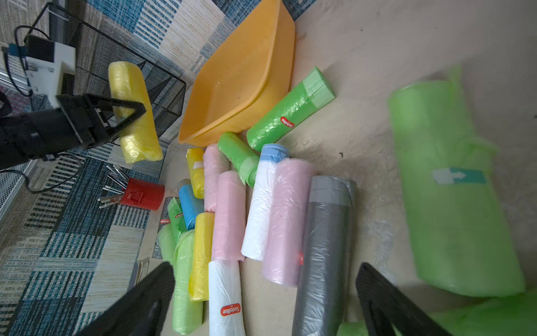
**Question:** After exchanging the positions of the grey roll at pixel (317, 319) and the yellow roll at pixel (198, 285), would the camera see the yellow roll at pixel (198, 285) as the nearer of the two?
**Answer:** Yes.

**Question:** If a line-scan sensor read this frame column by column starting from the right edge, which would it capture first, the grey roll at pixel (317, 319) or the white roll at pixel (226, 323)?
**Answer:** The grey roll.

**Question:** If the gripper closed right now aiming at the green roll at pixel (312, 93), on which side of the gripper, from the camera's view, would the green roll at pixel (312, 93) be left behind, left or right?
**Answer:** Right.

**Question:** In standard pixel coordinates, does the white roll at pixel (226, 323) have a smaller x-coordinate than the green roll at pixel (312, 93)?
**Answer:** Yes.

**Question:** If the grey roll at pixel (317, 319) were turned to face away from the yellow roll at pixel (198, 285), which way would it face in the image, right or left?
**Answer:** Right.

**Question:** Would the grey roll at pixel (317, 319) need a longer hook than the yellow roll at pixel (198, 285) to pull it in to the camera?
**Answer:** No.

